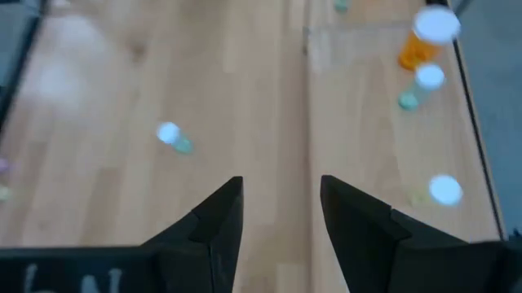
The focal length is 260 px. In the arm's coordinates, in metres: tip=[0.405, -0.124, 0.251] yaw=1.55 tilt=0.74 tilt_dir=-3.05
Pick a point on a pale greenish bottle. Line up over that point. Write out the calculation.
Pale greenish bottle: at (171, 135)
Spot straight below the gripper: (289, 227)
Error right in the image ≈ -0.145 m
Error up in the image ≈ 0.110 m
Image right, in the arm's axes = (cos(yaw), sin(yaw)) = (cos(1.55), sin(1.55)) = (0.021, 1.000)
Image up, in the arm's axes = (-sin(yaw), cos(yaw)) = (-1.000, 0.021)
Move = error right · image right + error up · image up = -0.145 · (0.021, 1.000) + 0.110 · (-1.000, 0.021) = (-0.113, -0.143) m
Goal = tip + move = (0.405, -0.124) + (-0.113, -0.143) = (0.292, -0.267) m
Distance to move = √((-0.113)² + (-0.143)²) = 0.182 m
Lined up already (within 0.02 m)? 0.182 ≥ 0.02, so no
